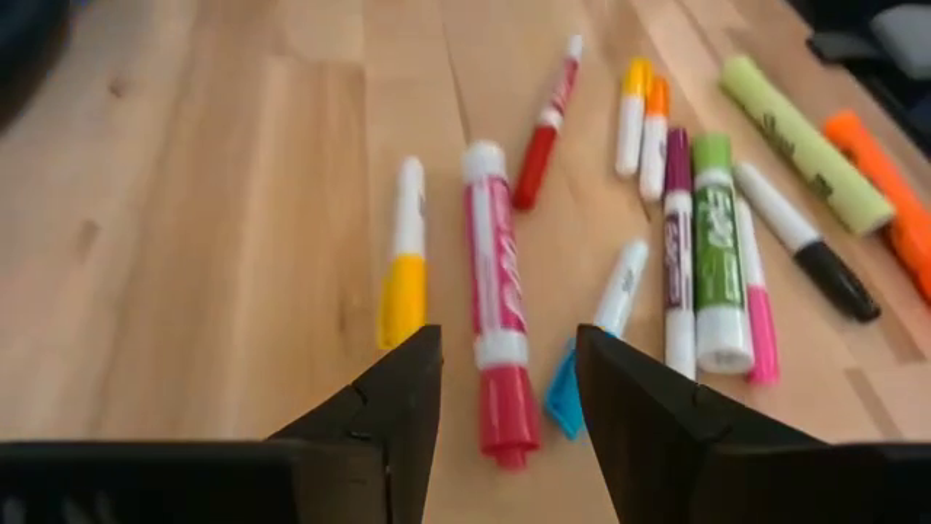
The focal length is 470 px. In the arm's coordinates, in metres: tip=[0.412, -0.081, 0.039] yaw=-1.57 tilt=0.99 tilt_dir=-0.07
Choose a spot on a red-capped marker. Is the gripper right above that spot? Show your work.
Red-capped marker: at (495, 342)
Going straight down, the gripper lands at: (492, 396)
Offset right in the image ≈ 0.001 m
Offset up in the image ≈ 0.016 m
Image right, in the arm's axes = (cos(yaw), sin(yaw)) = (cos(-1.57), sin(-1.57)) = (0.001, -1.000)
Image up, in the arm's axes = (-sin(yaw), cos(yaw)) = (1.000, 0.001)
Move = offset right × image right + offset up × image up = 0.001 × (0.001, -1.000) + 0.016 × (1.000, 0.001) = (0.016, -0.001) m
New position = tip + move = (0.412, -0.081) + (0.016, -0.001) = (0.428, -0.082) m
Distance to move = √(0.016² + (-0.001)²) = 0.016 m
Lined up (within 0.02 m)? 0.016 < 0.02, so yes
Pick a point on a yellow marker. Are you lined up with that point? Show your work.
Yellow marker: at (403, 262)
Going straight down, the gripper lands at: (492, 396)
Offset right in the image ≈ -0.029 m
Offset up in the image ≈ 0.046 m
Image right, in the arm's axes = (cos(yaw), sin(yaw)) = (cos(-1.57), sin(-1.57)) = (0.001, -1.000)
Image up, in the arm's axes = (-sin(yaw), cos(yaw)) = (1.000, 0.001)
Move = offset right × image right + offset up × image up = -0.029 × (0.001, -1.000) + 0.046 × (1.000, 0.001) = (0.046, 0.029) m
New position = tip + move = (0.412, -0.081) + (0.046, 0.029) = (0.458, -0.052) m
Distance to move = √(0.046² + 0.029²) = 0.054 m
Lined up (within 0.02 m)? 0.054 ≥ 0.02, so no
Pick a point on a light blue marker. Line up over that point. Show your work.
Light blue marker: at (621, 290)
Going straight down, the gripper lands at: (492, 396)
Offset right in the image ≈ 0.049 m
Offset up in the image ≈ 0.045 m
Image right, in the arm's axes = (cos(yaw), sin(yaw)) = (cos(-1.57), sin(-1.57)) = (0.001, -1.000)
Image up, in the arm's axes = (-sin(yaw), cos(yaw)) = (1.000, 0.001)
Move = offset right × image right + offset up × image up = 0.049 × (0.001, -1.000) + 0.045 × (1.000, 0.001) = (0.045, -0.049) m
New position = tip + move = (0.412, -0.081) + (0.045, -0.049) = (0.457, -0.130) m
Distance to move = √(0.045² + (-0.049)²) = 0.067 m
Lined up to begin with (within 0.02 m)? 0.067 ≥ 0.02, so no
